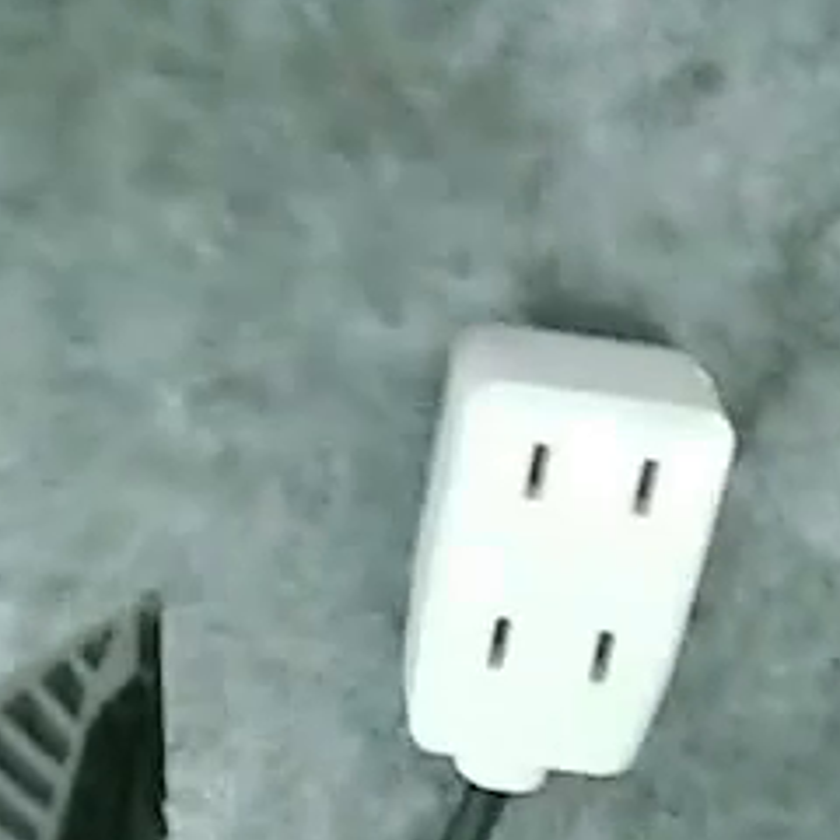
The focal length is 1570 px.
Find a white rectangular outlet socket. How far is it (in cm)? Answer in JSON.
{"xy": [572, 554], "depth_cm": 17.3}
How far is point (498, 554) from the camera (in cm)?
17.4
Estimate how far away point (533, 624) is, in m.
0.176
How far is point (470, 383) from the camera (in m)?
0.171
